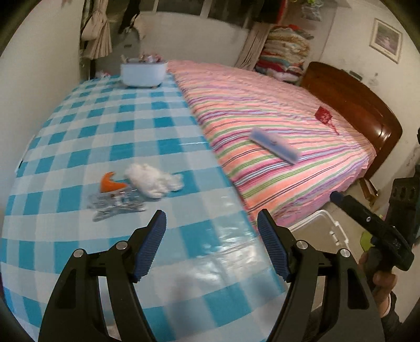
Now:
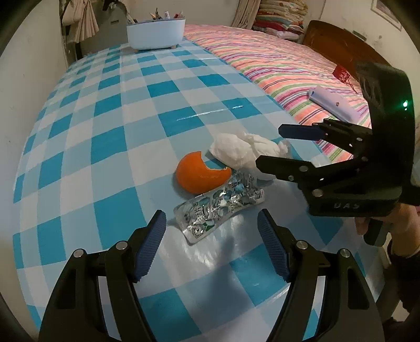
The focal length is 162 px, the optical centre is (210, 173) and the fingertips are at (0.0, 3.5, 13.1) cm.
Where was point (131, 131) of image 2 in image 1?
[93, 153]
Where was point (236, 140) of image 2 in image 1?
[138, 169]
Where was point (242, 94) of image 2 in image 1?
[179, 135]
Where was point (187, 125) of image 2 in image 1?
[124, 155]
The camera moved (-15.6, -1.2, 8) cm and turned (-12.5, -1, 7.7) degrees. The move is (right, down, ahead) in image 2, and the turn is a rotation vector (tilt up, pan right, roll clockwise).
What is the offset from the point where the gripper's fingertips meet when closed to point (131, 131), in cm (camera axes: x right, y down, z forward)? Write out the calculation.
Match in image 1: (93, 153)
Lens distortion: too large to triangulate
Estimated depth ≈ 20.9 cm
Right of the camera ≈ -11.5 cm
Down from the camera ≈ -6.0 cm
Offset = (right, down, depth) − fingertips = (-11.5, -6.0, 20.9) − (0.0, 3.5, 13.1) = (-11.5, -9.5, 7.8) cm
Between the fingers? no
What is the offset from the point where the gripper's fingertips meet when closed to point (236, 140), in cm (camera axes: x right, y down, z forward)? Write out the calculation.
Match in image 1: (138, 169)
Lens distortion: too large to triangulate
Estimated depth ≈ 18.2 cm
Right of the camera = (x − centre x) × depth / focal length = (236 − 210) × 18.2 / 162 = 2.9 cm
Down from the camera = (y − centre y) × depth / focal length = (140 − 173) × 18.2 / 162 = -3.7 cm
Offset = (right, down, depth) − fingertips = (2.9, -3.7, 18.2) − (0.0, 3.5, 13.1) = (2.9, -7.2, 5.1) cm
Between the fingers? no
